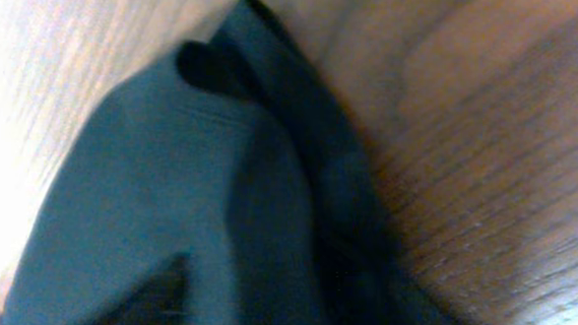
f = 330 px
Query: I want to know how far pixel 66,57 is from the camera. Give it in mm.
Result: 156 mm
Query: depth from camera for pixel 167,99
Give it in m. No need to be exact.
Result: 0.10 m
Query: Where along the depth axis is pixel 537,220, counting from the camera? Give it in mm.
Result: 79 mm
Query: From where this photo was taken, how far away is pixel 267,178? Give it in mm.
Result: 89 mm
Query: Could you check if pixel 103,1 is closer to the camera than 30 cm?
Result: yep
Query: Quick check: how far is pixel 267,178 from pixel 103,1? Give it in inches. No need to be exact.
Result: 5 in
